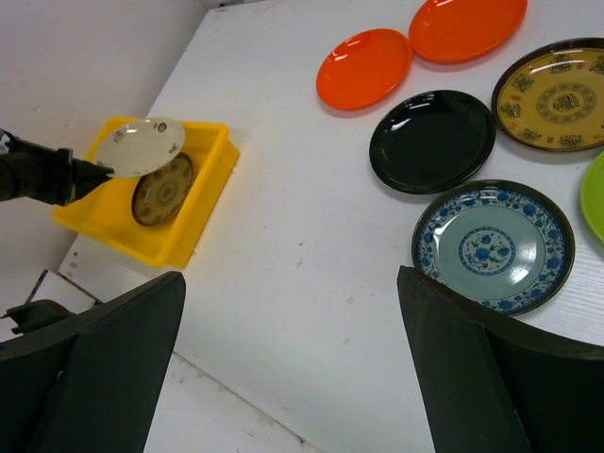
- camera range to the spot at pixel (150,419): 0.12 meters
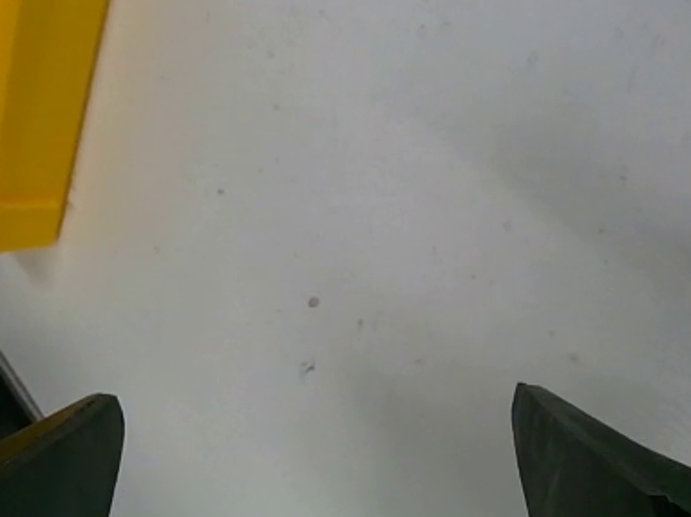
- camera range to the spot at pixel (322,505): 0.28 meters
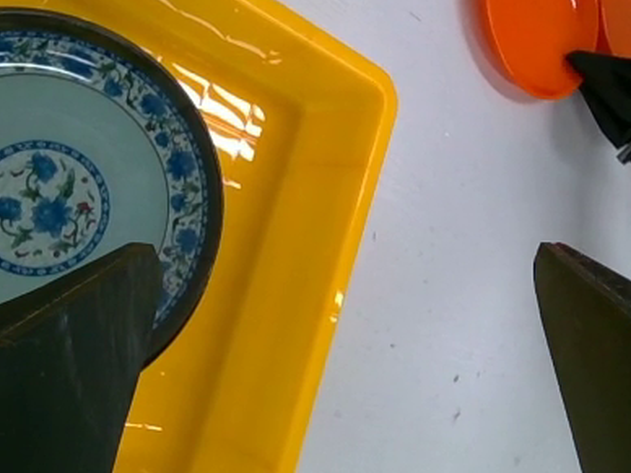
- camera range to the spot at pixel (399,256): 0.41 meters
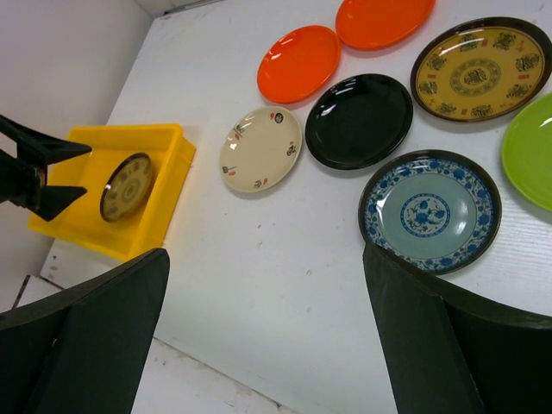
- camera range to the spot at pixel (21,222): 0.73 meters
